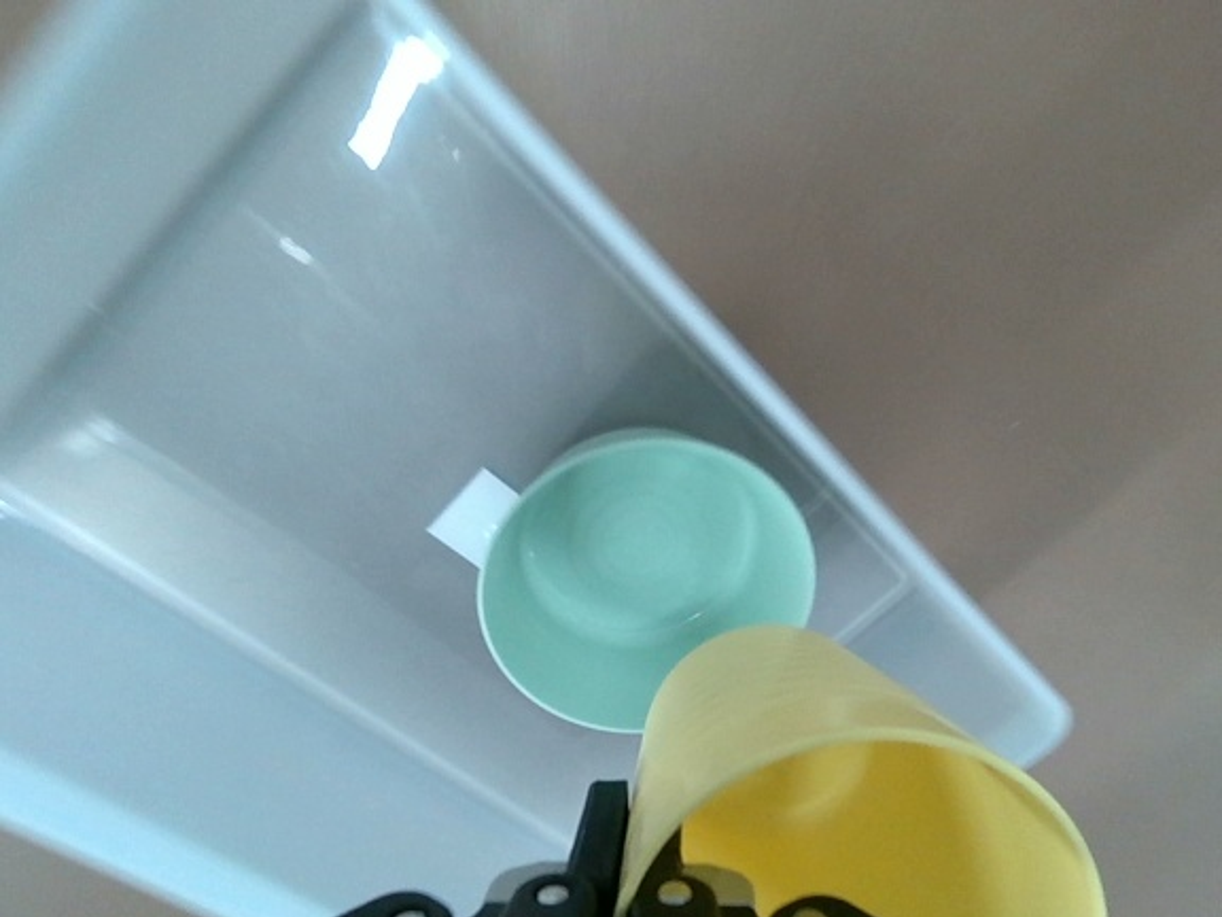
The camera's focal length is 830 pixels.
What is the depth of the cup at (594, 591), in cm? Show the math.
True size ≈ 12.2 cm
Opposite edges: (494, 658), (768, 477)
Size in the image = √((768 − 494)² + (658 − 477)²) = 328 px
Depth = focal length × true size / size in the image = 830 × 12.2 / 328 = 30.9 cm
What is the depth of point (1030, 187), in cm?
29.1
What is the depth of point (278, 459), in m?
0.296
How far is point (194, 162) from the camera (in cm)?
24.7
